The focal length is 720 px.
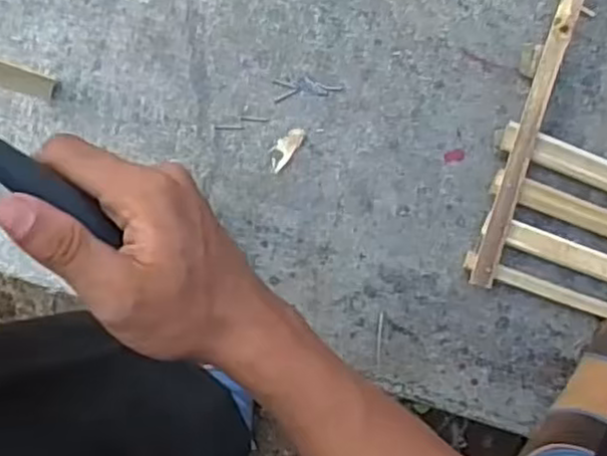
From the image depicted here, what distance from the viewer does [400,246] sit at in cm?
60.4

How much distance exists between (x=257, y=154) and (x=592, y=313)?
0.31 metres

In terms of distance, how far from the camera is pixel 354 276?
60.7 centimetres

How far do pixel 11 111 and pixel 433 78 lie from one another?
0.35m

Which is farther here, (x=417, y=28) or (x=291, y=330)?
(x=417, y=28)

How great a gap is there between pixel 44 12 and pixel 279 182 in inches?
9.33

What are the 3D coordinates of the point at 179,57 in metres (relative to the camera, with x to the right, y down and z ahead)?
(-0.101, -0.142, 0.613)

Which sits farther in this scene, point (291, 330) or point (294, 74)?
point (294, 74)

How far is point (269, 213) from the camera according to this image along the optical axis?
60.8 cm

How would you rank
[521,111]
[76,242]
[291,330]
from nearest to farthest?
[76,242] → [291,330] → [521,111]

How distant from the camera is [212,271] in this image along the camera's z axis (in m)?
0.32

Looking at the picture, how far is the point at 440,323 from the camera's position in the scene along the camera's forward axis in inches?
23.59

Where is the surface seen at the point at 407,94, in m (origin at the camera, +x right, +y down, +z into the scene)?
(0.089, -0.113, 0.605)

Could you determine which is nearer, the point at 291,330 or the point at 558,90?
the point at 291,330

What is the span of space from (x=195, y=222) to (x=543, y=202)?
0.36 m

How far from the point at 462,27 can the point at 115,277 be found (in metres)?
0.41

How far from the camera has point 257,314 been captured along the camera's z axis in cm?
33.8

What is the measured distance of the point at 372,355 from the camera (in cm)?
60.2

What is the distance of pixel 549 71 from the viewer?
564mm

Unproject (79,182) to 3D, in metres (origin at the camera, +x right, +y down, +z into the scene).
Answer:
(-0.092, -0.019, 0.314)

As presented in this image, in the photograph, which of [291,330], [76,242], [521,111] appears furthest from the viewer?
[521,111]

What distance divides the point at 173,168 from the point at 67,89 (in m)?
0.32

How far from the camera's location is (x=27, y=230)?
0.957ft
